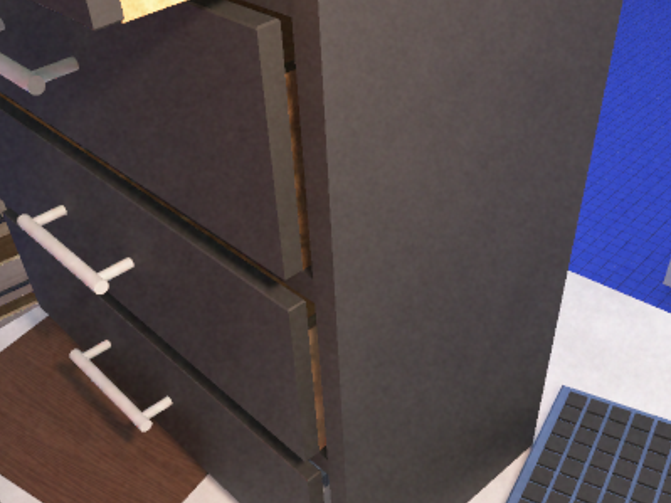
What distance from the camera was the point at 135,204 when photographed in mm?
484

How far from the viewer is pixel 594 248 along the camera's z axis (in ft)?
6.559

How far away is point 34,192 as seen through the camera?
64.0cm

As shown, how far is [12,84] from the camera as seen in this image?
555 millimetres

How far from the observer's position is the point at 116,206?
1.671 feet

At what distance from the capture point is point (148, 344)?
0.597 meters

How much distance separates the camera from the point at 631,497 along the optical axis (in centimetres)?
60.7

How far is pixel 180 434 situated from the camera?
0.649 m
